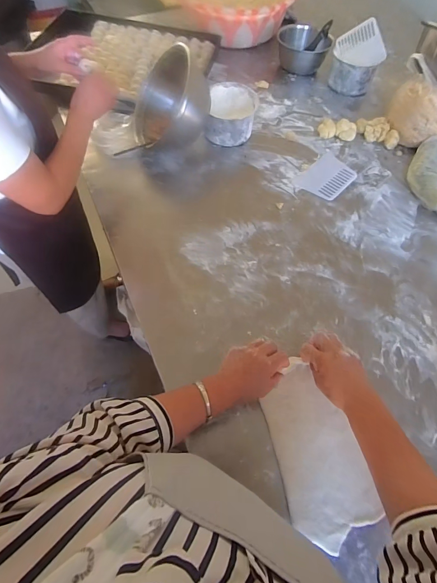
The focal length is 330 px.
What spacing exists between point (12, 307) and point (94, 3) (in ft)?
4.261

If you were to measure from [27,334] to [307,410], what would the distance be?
1.344 meters

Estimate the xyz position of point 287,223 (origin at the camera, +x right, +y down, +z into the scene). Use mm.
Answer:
(163, -161, 781)

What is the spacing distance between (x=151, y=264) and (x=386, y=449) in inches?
21.14

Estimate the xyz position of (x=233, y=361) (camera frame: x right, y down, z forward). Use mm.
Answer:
(25, 115, 544)

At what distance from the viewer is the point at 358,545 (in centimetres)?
49.3

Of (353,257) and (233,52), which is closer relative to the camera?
(353,257)

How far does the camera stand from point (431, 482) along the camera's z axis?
0.406 metres

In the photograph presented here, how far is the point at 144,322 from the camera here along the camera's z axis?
25.64 inches

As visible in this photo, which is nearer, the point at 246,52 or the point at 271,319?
the point at 271,319

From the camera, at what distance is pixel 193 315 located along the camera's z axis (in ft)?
2.191

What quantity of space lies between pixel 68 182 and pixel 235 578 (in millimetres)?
663

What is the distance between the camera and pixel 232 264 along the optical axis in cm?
73.0

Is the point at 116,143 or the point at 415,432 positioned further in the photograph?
the point at 116,143

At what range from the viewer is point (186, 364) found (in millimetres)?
621

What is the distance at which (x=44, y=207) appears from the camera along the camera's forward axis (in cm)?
62.7

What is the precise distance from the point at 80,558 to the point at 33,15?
95.56 inches

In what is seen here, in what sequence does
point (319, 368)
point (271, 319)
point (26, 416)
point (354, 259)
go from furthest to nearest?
point (26, 416)
point (354, 259)
point (271, 319)
point (319, 368)

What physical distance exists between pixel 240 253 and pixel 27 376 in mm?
1155

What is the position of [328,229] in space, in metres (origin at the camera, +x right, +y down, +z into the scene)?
(0.259, -0.147, 0.783)

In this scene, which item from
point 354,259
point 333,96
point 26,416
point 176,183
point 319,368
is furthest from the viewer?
point 26,416

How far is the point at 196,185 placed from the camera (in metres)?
0.832

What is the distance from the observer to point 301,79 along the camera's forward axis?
1.073 meters
